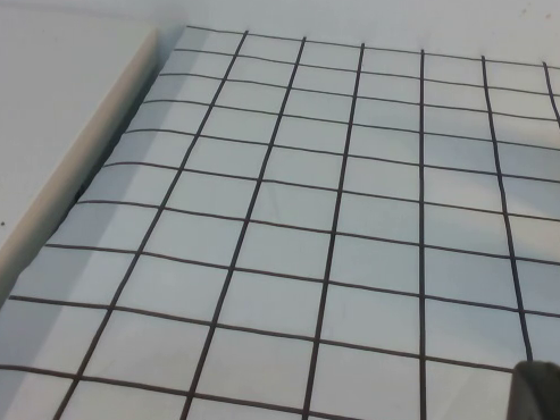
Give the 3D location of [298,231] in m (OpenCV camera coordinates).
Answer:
(0.009, 0.010, 0.341)

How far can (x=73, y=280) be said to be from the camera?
0.308m

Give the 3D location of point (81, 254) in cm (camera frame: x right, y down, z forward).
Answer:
(-9.1, 2.1, 32.1)

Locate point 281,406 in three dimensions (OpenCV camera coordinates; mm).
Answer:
(0, 75, 259)

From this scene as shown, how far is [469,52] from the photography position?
0.500 metres

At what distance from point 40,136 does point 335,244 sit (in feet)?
0.583

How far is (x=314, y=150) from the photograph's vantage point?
15.71 inches

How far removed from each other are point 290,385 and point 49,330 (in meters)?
0.101

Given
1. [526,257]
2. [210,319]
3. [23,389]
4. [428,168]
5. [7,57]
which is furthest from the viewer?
[7,57]

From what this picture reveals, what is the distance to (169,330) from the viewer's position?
28.6 centimetres

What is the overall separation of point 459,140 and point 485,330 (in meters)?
0.154

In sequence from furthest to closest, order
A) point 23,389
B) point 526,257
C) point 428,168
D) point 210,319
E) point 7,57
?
point 7,57 → point 428,168 → point 526,257 → point 210,319 → point 23,389

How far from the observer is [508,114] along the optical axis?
0.440 m

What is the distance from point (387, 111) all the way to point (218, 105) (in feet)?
0.349

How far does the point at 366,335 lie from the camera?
289 mm

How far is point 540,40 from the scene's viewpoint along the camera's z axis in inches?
19.16

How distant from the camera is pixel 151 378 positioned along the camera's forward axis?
0.875 ft

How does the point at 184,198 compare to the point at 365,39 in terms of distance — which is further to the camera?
the point at 365,39

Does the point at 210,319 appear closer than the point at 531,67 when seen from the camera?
Yes

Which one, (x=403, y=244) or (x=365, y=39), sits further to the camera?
(x=365, y=39)

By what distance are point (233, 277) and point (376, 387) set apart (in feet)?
0.275

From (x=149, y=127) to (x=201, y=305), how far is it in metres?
0.151

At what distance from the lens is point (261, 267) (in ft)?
1.048
